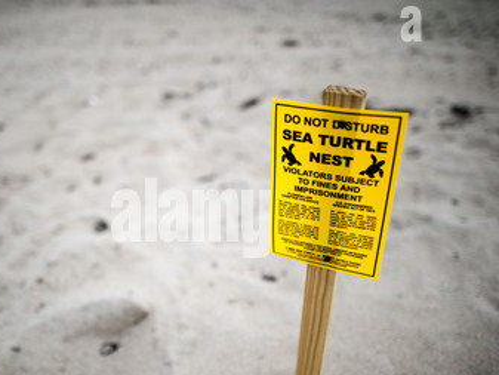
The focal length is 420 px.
width of the yellow sign located at <333, 184> - 198 mm
shallower of the yellow sign located at <333, 184> and the wooden stake located at <319, 297> - The yellow sign
3D dist the wooden stake located at <319, 297> to the yellow sign located at <333, 184> - 221 mm
